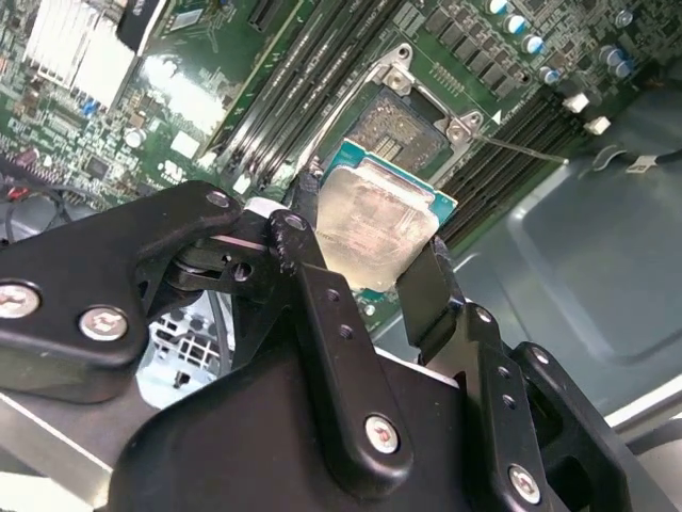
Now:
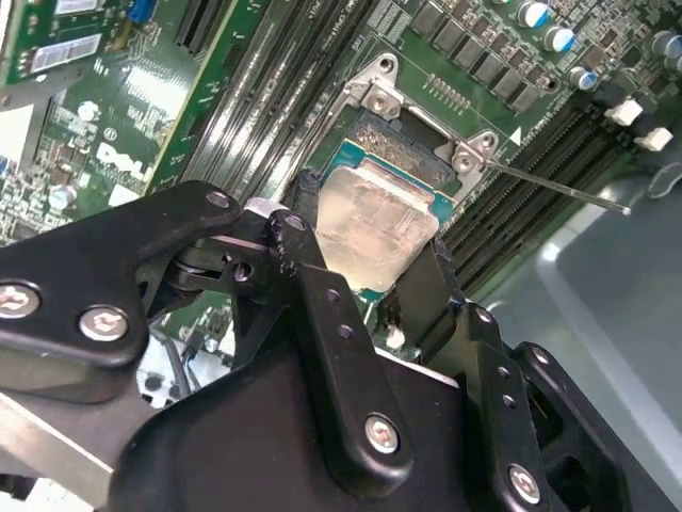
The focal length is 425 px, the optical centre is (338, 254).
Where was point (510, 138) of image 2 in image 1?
[492, 118]
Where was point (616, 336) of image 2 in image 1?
[560, 268]
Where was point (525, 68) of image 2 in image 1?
[507, 64]
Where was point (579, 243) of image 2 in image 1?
[541, 208]
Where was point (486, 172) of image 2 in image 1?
[472, 143]
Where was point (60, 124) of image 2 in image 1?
[144, 78]
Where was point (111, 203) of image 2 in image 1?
[173, 146]
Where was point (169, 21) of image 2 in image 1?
[244, 4]
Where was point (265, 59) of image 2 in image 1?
[313, 40]
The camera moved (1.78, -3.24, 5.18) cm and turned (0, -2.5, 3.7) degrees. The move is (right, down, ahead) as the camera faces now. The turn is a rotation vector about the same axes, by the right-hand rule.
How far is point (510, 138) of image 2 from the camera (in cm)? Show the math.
Match in image 1: (492, 118)
Lens distortion: small
With the camera's turn undone = (492, 118) rotated by (0, 2.5, -3.7) degrees = (504, 105)
Parallax in y = 105 - 138 = -33 px
Pixels from centre = 105 - 254 = -149 px
Depth = (focal length * move down - pixels from centre * move ahead) / parallax = (425 * (-3.24) - (-149) * 5.18) / (-33) = (-1377 - (-771.82)) / (-33) = -605.18 / (-33) = 18.3 cm
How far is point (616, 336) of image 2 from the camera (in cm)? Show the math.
Match in image 1: (560, 268)
Lens distortion: small
With the camera's turn undone = (560, 268) rotated by (0, 2.5, -3.7) degrees = (585, 253)
Parallax in y = 253 - 336 = -83 px
Pixels from centre = 253 - 254 = -1 px
Depth = (focal length * move down - pixels from centre * move ahead) / parallax = (425 * (-3.24) - (-1) * 5.18) / (-83) = (-1377 - (-5.18)) / (-83) = -1371.82 / (-83) = 16.5 cm
